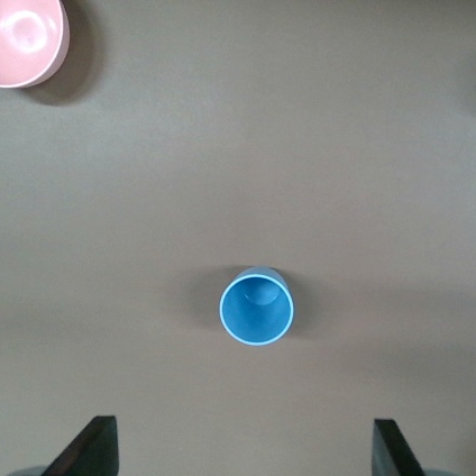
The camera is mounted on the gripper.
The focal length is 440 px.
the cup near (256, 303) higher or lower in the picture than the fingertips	higher
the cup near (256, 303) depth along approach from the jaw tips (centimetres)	39.9
